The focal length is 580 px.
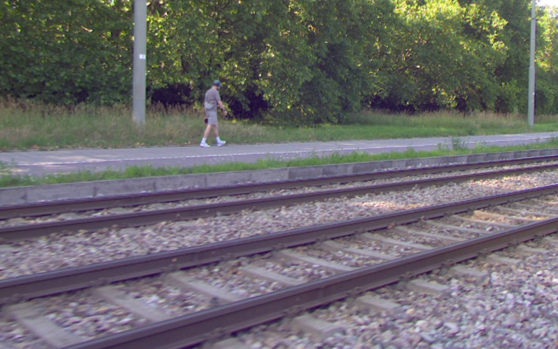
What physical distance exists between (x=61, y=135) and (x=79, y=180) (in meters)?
5.77

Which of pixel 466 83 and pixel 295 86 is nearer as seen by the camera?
pixel 295 86

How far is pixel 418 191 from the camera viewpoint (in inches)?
383

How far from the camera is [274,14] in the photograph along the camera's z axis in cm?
2760

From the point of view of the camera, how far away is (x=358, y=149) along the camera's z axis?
16273 mm

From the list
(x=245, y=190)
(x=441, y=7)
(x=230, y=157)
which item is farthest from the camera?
(x=441, y=7)

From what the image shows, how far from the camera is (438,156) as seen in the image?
15.0 m

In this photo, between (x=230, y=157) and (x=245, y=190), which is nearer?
(x=245, y=190)

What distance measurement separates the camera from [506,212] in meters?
8.41

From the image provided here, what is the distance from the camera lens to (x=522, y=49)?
61943 mm

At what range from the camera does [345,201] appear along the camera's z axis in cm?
845

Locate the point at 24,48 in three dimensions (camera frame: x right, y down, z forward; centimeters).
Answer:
(-932, -442, 2075)

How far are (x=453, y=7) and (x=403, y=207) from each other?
45.9 meters

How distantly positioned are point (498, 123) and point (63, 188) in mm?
28425

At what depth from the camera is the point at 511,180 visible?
11.6m

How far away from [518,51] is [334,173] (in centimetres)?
5724

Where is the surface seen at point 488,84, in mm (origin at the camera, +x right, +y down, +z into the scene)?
(19884, -8217, 54466)

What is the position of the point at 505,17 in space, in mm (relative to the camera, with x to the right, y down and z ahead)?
(26190, -17451, 65476)

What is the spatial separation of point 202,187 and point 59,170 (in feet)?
8.24

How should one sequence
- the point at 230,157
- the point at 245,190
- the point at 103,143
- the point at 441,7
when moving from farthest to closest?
the point at 441,7
the point at 103,143
the point at 230,157
the point at 245,190

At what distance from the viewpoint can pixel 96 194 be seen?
8.50 m

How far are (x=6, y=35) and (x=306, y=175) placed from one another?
14.9 meters

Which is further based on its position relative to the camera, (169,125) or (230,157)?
(169,125)
